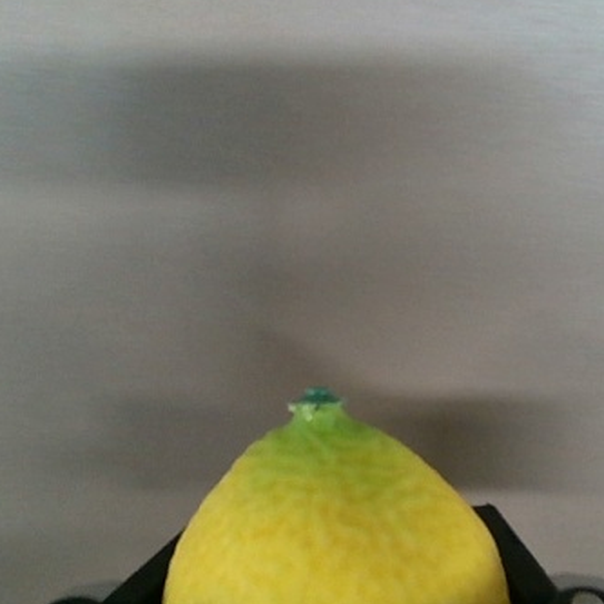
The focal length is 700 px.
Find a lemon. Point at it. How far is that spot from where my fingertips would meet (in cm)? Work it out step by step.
Where the fingertips would meet: at (351, 525), depth ≈ 16.4 cm
Lemon: at (334, 575), depth ≈ 9.6 cm
Ahead = object depth - fingertip depth = 9.6 - 16.4 = -6.8 cm
Right of the fingertips ≈ 0.2 cm
Down from the fingertips ≈ -1.8 cm
Total distance = √(ahead² + right² + down²) = √((-6.8)² + 0.2² + (-1.8)²) = 7.0 cm
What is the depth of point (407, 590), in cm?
9.7
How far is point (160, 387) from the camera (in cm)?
19.8
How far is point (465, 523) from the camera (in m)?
0.11
